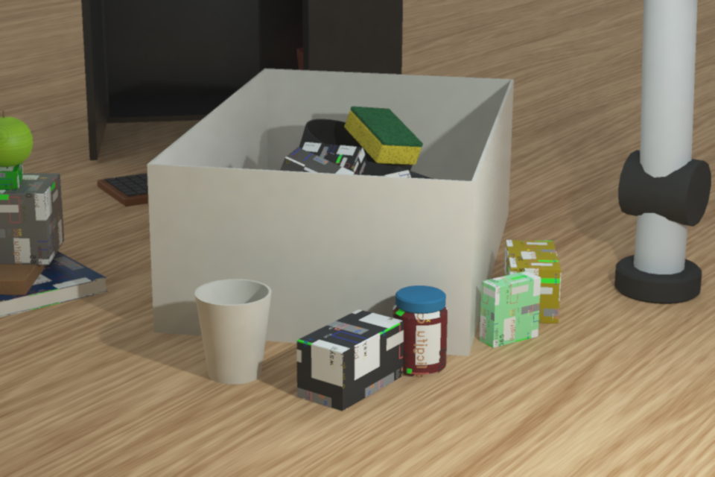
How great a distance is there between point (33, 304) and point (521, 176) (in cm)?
97.7

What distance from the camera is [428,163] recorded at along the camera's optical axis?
7.564 feet

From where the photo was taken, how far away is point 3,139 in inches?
74.77

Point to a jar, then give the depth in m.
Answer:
[422,329], 1.664 m

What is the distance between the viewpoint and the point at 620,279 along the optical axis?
1.954 meters

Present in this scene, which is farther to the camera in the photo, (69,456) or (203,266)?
(203,266)

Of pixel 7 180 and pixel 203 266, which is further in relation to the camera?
pixel 7 180

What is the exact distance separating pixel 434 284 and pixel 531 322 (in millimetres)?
151

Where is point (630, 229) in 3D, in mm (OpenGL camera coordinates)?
(426, 15, -2239)

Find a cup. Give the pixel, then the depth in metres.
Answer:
(234, 328), 1.634 metres

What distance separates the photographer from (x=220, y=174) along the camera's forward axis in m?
1.736

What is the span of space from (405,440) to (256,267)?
34.5 cm

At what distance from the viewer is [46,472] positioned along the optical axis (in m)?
1.455

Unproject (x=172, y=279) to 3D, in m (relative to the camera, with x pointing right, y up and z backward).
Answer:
(-0.231, -0.051, -1.790)

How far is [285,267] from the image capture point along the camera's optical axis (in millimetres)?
1758

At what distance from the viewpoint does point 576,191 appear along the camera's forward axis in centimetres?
244.0

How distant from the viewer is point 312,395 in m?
1.617

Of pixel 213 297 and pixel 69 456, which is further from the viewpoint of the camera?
pixel 213 297

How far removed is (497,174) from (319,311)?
0.395 meters
